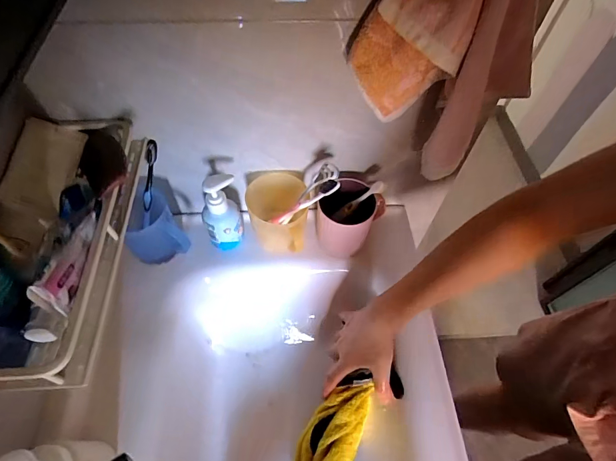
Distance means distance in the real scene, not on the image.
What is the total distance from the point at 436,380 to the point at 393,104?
1.211 ft

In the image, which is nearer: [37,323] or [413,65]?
[37,323]

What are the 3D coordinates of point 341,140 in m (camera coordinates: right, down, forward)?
(0.044, -0.121, 0.498)

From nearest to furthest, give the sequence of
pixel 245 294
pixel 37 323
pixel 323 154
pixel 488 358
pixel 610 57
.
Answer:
pixel 37 323 → pixel 323 154 → pixel 245 294 → pixel 488 358 → pixel 610 57

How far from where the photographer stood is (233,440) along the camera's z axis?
575 mm

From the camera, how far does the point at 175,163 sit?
52.0cm

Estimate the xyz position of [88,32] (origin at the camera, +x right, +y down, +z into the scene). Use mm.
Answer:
(-213, -192, 360)

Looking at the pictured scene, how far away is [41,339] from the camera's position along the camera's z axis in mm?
331

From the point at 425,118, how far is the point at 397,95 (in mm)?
95

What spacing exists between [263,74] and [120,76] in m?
0.154

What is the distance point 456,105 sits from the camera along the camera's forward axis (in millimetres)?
382

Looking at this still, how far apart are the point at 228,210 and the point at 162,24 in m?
0.243

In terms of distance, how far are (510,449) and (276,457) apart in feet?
3.210

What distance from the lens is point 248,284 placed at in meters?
0.604

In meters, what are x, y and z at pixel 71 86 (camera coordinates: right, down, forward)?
(-0.262, -0.159, 0.410)

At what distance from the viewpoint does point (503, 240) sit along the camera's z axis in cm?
41.1

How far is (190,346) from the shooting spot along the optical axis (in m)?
0.601

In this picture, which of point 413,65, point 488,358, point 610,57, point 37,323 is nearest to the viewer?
point 37,323

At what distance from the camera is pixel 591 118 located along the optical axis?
1.299m

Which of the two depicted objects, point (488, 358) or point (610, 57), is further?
point (610, 57)

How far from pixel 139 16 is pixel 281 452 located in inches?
23.63

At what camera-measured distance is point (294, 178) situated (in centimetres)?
53.8

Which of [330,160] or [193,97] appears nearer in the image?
[193,97]
